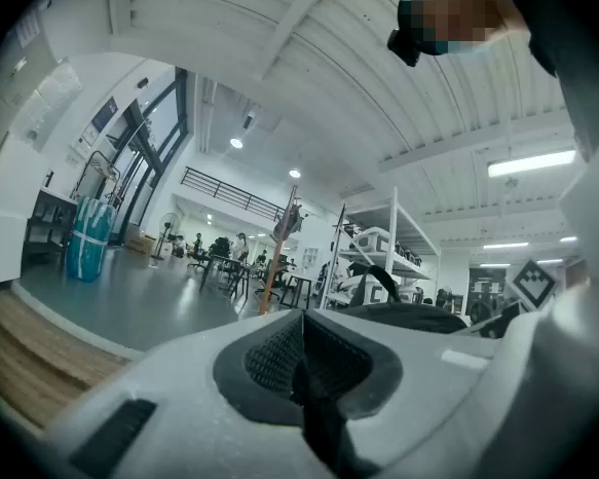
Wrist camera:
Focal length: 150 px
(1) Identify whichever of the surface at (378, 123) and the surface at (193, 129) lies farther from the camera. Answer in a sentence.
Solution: Of the pair the surface at (378, 123) and the surface at (193, 129), the one farther out is the surface at (193, 129).
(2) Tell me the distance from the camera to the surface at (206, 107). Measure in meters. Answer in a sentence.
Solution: Seen from the camera, the surface at (206, 107) lies at a depth of 3.47 m.
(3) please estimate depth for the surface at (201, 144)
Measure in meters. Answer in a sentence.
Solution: From the lens, the surface at (201, 144) is about 5.14 m away.
